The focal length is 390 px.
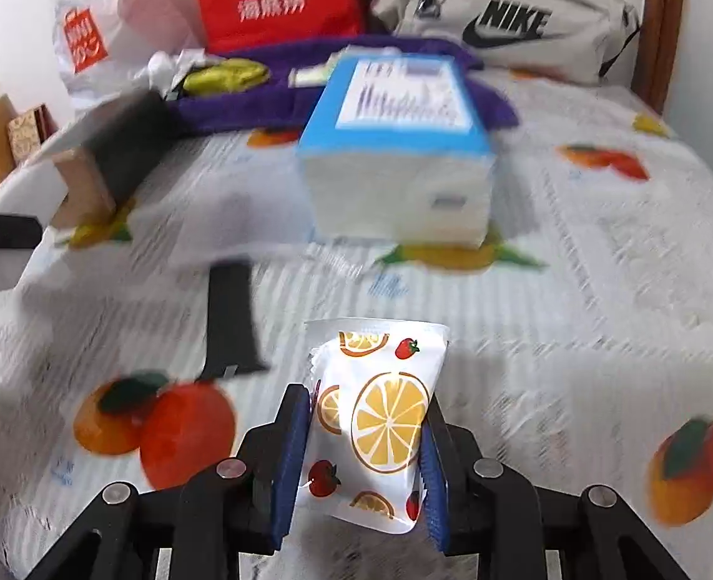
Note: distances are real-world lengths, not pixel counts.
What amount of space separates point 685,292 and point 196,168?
1.127ft

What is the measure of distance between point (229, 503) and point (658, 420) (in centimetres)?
15.8

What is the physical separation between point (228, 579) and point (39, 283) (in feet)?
0.85

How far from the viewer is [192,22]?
45.8cm

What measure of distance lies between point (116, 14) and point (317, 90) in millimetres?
366

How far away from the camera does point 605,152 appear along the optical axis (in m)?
0.26

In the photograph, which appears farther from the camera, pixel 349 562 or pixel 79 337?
pixel 79 337

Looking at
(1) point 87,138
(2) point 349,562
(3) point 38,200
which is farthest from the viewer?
(1) point 87,138

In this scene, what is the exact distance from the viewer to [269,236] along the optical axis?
0.21 meters

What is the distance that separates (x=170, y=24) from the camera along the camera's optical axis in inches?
16.42

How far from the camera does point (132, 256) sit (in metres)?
0.21

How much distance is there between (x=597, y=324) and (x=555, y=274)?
3.4cm

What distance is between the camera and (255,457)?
0.255ft

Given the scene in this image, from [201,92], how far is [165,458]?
1.064 ft

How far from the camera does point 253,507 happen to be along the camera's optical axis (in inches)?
2.60

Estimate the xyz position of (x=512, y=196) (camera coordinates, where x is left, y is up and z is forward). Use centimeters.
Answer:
(-9.6, 5.8, 21.9)

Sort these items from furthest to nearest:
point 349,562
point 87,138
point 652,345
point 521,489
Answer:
point 87,138 → point 652,345 → point 349,562 → point 521,489

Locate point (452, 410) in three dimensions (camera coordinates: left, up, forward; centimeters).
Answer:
(-3.5, -4.4, 13.2)

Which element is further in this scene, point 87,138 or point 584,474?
point 87,138

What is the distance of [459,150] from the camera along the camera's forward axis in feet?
0.50

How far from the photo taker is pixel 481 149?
154 mm

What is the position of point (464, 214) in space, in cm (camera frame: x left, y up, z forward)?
(-5.2, 3.6, 17.8)

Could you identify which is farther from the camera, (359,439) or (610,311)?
(610,311)
